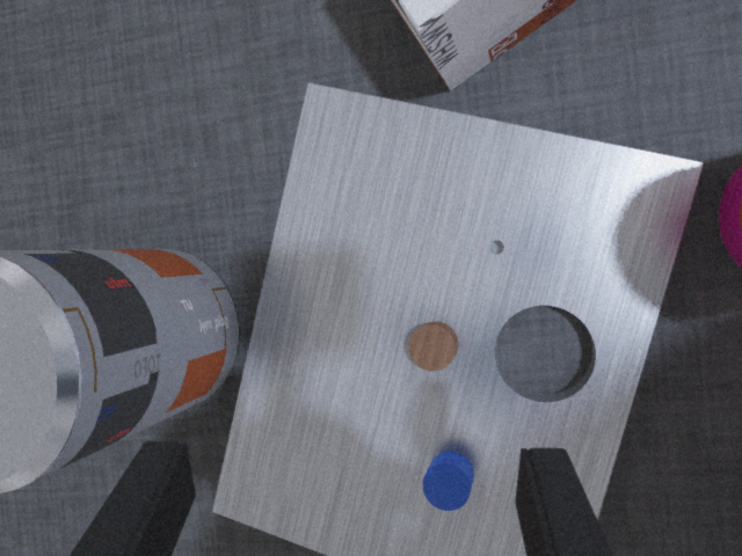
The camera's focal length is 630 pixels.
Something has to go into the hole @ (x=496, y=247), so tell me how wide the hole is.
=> 5 millimeters
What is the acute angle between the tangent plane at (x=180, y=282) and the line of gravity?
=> 0 degrees
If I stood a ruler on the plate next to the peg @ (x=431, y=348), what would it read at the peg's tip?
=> 11 millimeters
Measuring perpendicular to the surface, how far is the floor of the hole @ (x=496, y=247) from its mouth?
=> 8 millimeters
